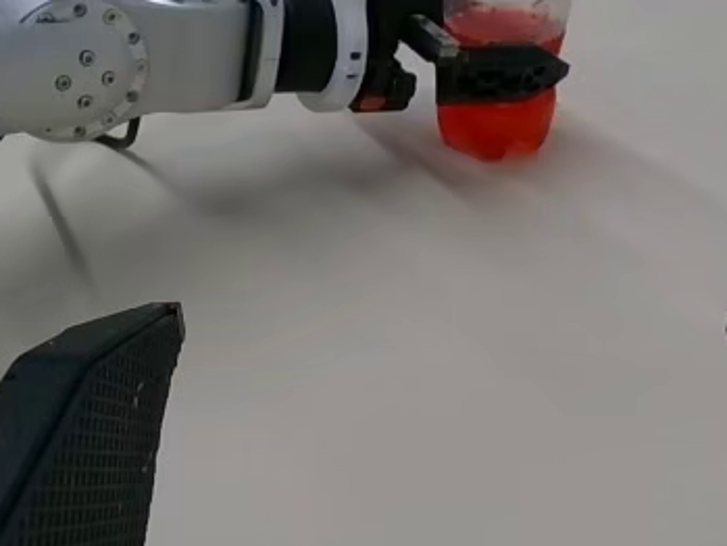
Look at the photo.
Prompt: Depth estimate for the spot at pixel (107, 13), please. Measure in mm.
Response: 288 mm, roughly.

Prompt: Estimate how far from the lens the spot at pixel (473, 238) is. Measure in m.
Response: I'd estimate 0.365 m.

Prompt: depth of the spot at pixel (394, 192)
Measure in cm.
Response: About 39.1 cm.

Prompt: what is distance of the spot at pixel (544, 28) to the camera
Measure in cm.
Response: The camera is 36.9 cm from the spot at pixel (544, 28).

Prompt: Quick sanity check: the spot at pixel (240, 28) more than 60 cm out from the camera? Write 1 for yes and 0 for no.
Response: 0

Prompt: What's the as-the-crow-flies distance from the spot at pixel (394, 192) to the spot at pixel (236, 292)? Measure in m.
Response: About 0.099 m, straight-line.

